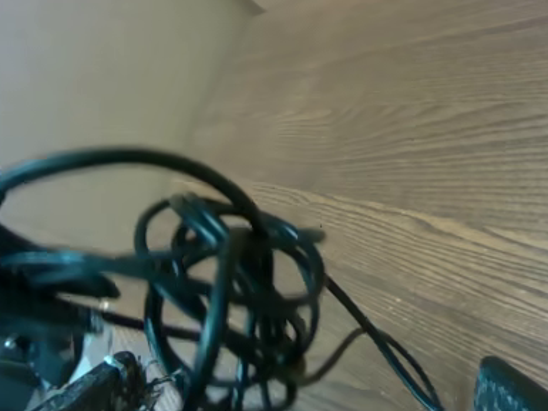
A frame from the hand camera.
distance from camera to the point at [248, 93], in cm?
around 87.4 cm
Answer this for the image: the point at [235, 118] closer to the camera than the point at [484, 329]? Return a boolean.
false
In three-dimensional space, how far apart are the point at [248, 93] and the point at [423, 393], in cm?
around 66.0 cm
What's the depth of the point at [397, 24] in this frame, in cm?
around 59.3 cm
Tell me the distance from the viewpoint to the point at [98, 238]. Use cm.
around 97.8 cm
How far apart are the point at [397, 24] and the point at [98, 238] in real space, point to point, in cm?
around 71.3 cm
